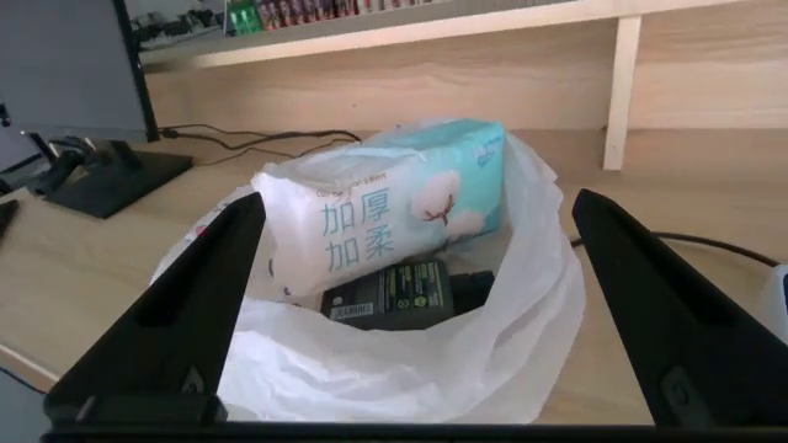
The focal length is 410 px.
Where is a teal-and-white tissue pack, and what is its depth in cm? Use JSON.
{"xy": [373, 202], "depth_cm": 28.1}
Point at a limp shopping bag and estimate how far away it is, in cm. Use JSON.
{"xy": [466, 371], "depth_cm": 17.3}
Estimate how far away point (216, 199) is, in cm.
58.1
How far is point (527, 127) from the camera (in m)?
0.536
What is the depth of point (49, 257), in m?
0.544
